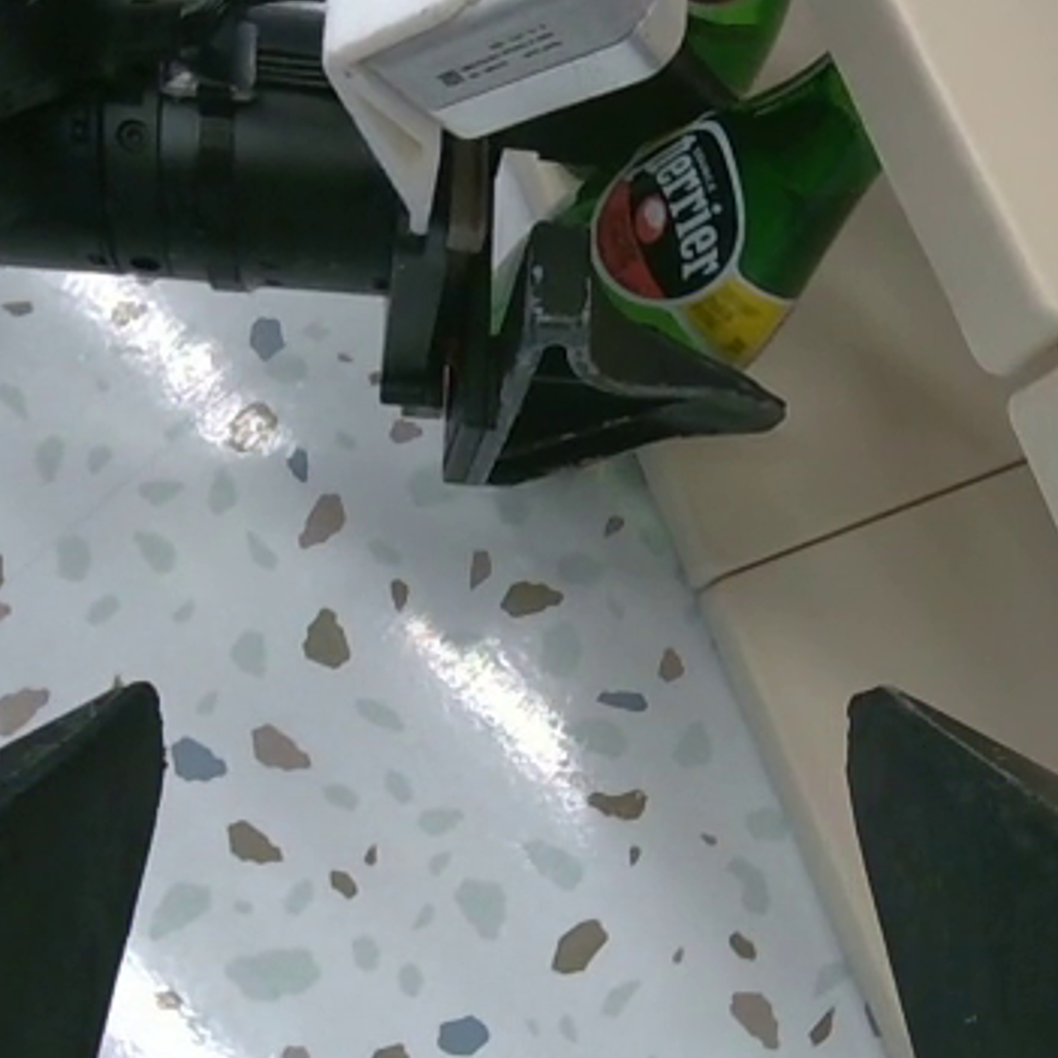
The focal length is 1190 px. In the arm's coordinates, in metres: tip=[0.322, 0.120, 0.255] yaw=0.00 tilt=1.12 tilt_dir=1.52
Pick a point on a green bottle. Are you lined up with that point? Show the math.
Green bottle: at (712, 230)
Where the gripper would land if lowered vertically: (441, 808)
Error right in the picture ≈ 0.052 m
Error up in the picture ≈ 0.116 m
Picture right, in the arm's axes = (cos(yaw), sin(yaw)) = (cos(0.00), sin(0.00)) = (1.000, 0.000)
Picture up, in the arm's axes = (-sin(yaw), cos(yaw)) = (0.000, 1.000)
Move = error right * picture right + error up * picture up = 0.052 * (1.000, 0.000) + 0.116 * (0.000, 1.000) = (0.052, 0.116) m
Goal = tip + move = (0.322, 0.120) + (0.052, 0.116) = (0.374, 0.236) m
Distance to move = sqrt(0.052^2 + 0.116^2) = 0.127 m
Lined up (within 0.02 m)? 0.127 >= 0.02, so no
